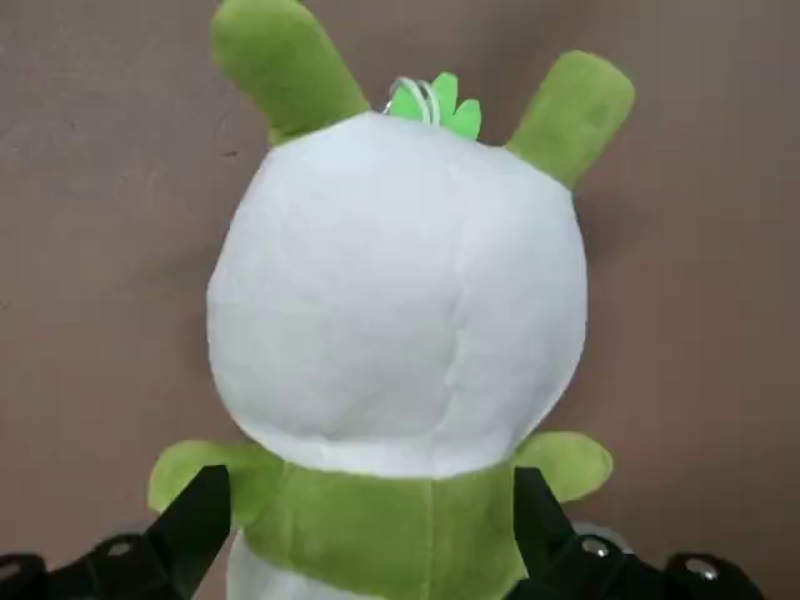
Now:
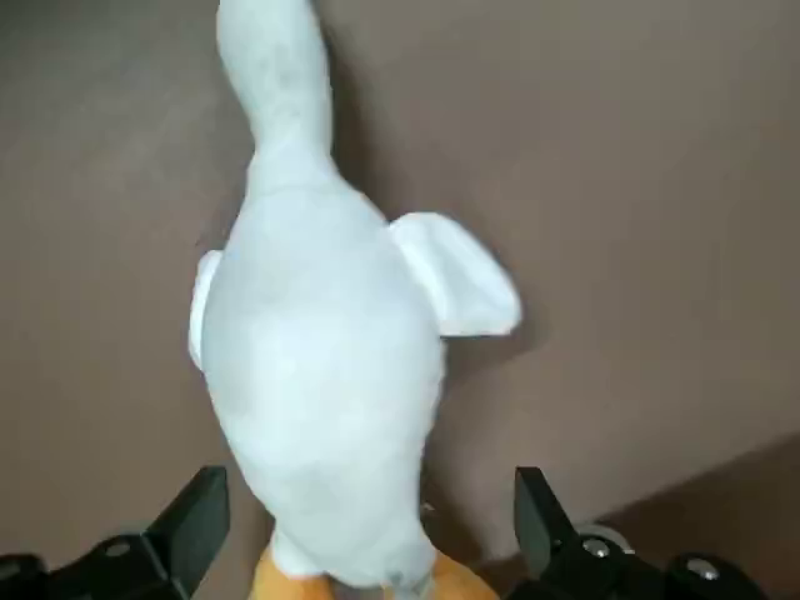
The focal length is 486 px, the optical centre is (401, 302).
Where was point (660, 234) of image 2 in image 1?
[148, 330]
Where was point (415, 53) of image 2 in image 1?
out of view
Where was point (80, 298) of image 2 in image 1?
out of view
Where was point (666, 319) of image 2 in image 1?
[148, 433]
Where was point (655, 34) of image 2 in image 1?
[161, 102]
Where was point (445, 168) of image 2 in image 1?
out of view
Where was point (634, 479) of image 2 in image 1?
out of view
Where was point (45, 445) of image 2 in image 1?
out of view
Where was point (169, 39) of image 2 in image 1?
out of view
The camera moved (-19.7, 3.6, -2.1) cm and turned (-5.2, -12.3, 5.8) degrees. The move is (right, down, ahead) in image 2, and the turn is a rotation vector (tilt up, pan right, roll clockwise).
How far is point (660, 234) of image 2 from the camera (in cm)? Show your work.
Same point in image 1: (148, 330)
Lens distortion: small
With the camera's turn undone = (148, 330) rotated by (5.2, 12.3, -5.8) degrees = (271, 304)
Disparity in x = 271 - 660 = -389 px
Pixels from centre = 271 - 401 = -130 px
Depth = (focal length * move right - pixels from centre * move ahead) / disparity = (486 * (-19.7) - (-130) * (-2.1)) / (-389) = (-9574.2 - 273) / (-389) = -9847.2 / (-389) = 25.3 cm
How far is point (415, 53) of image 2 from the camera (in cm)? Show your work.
Same point in image 1: out of view, so can't triangulate
Depth by eye: about 24.9 cm
